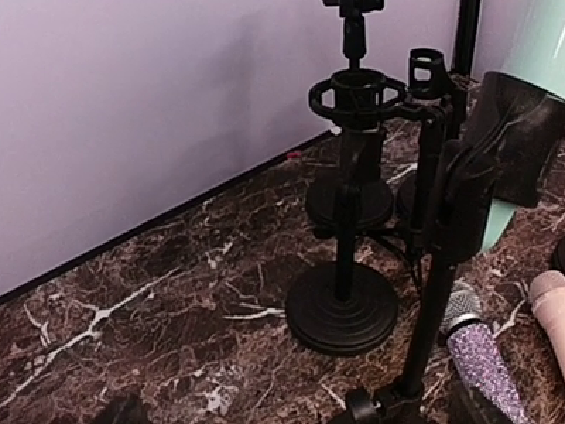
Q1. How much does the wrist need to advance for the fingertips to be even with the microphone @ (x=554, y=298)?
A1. approx. 256 mm

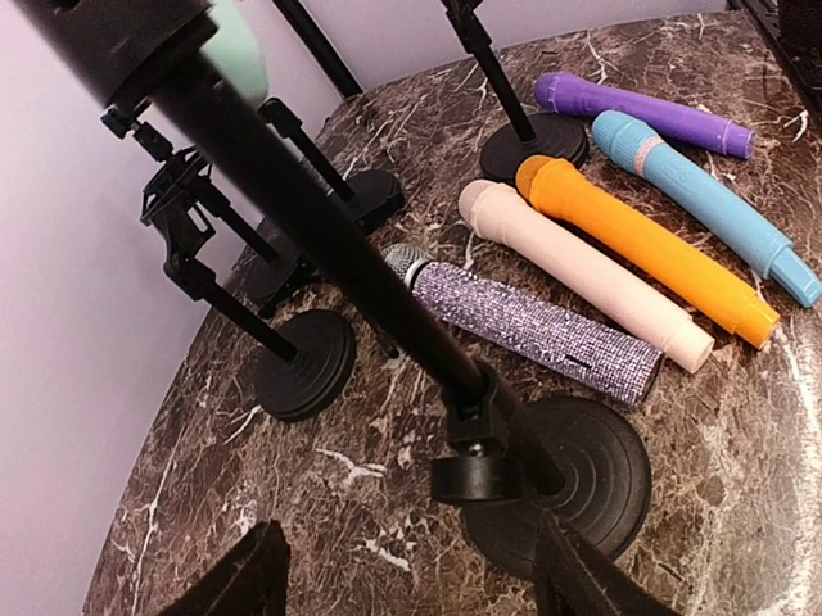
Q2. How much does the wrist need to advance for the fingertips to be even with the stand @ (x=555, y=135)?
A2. approx. 353 mm

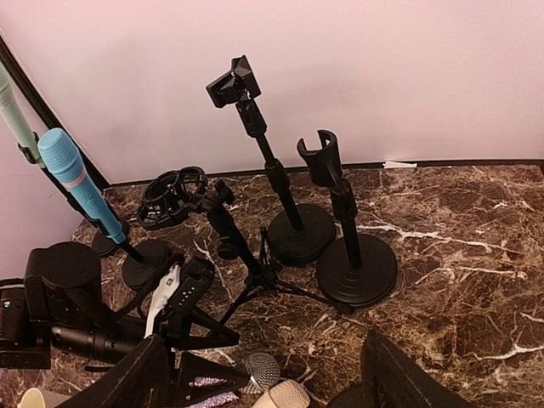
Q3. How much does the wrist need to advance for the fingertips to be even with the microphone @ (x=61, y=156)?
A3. approx. 205 mm

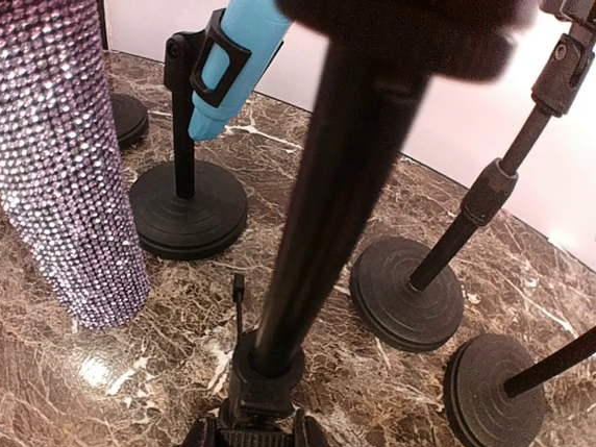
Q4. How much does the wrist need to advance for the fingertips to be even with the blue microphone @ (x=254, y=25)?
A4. approx. 115 mm

